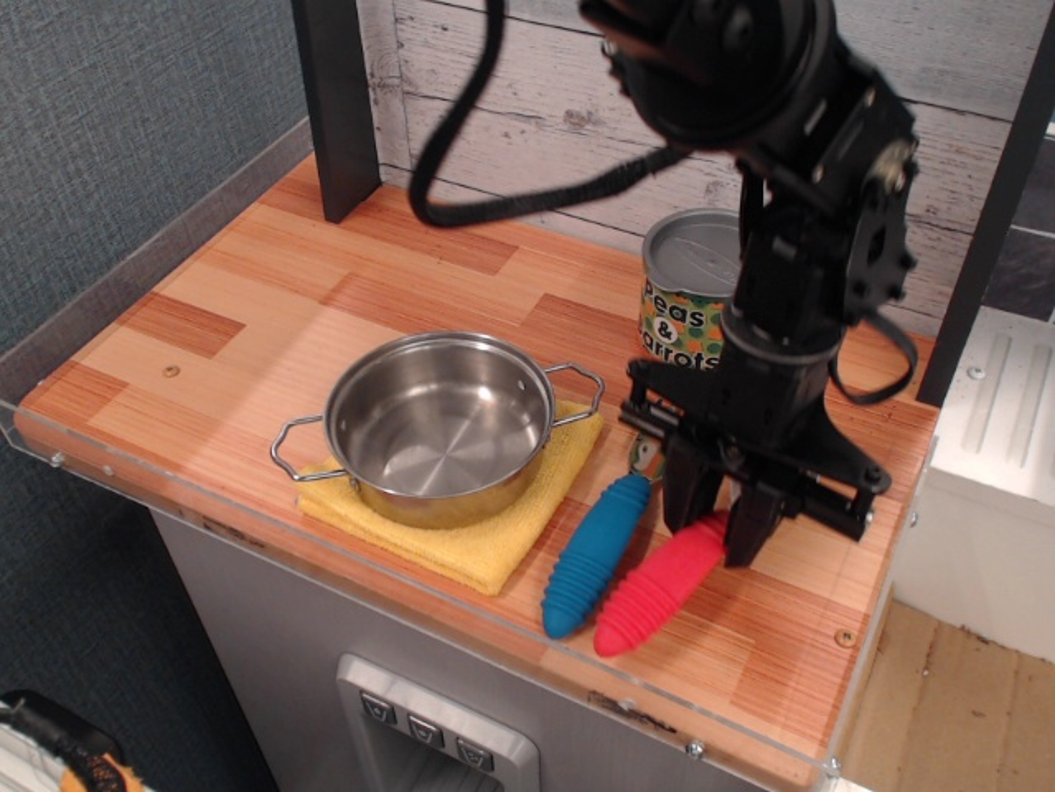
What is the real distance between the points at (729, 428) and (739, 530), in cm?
4.5
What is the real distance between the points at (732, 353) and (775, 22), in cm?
14.3
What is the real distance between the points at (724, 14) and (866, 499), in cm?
20.3
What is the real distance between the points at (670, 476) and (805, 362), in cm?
8.3
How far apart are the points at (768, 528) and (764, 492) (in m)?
0.016
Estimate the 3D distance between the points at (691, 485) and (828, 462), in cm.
5.3
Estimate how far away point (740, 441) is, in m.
0.354
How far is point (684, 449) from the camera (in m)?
0.373
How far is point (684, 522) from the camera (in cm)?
39.4
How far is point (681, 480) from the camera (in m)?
0.381
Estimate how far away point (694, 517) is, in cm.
40.0
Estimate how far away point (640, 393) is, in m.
0.387
